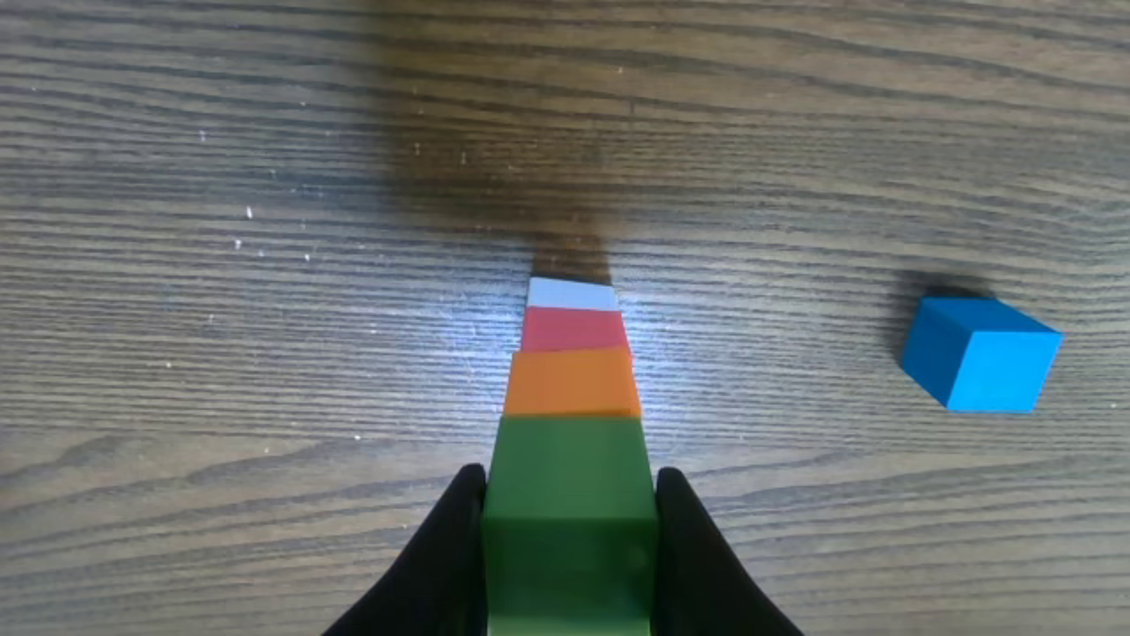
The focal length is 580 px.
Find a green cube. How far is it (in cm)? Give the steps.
Pixel: (571, 527)
Opposite edges: (482, 524), (655, 524)
Size in the image = 655 - 482 = 173 px
True size ≈ 2.5 cm
Distance = focal length * true size / size in the image = 580 * 2.5 / 173 = 8.4 cm
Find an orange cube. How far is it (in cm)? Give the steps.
Pixel: (567, 382)
Opposite edges: (509, 382), (634, 382)
Size in the image = 634 - 509 = 125 px
True size ≈ 2.5 cm
Distance = focal length * true size / size in the image = 580 * 2.5 / 125 = 11.6 cm
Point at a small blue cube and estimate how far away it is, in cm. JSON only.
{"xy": [979, 354], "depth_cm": 16.1}
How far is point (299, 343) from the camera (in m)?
0.186
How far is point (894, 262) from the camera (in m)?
0.177
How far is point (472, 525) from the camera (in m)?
0.082
